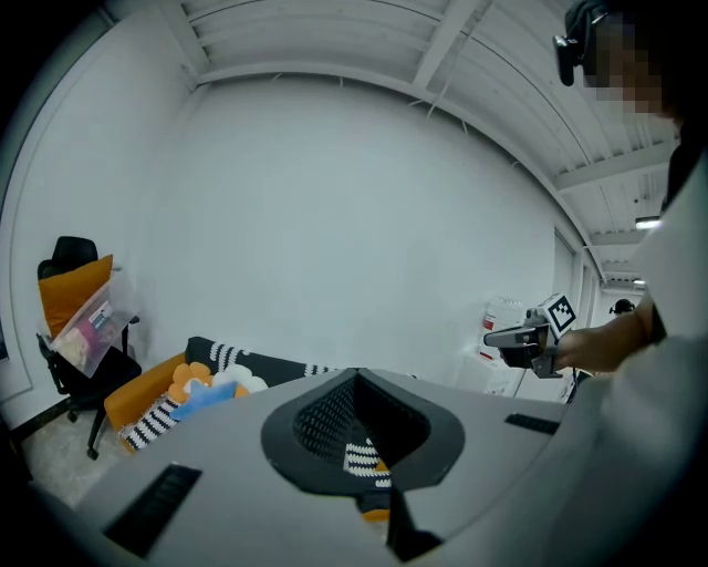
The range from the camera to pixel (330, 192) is ninety-four centimetres.
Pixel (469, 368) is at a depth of one hundred two centimetres.
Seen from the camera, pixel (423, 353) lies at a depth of one hundred five centimetres.
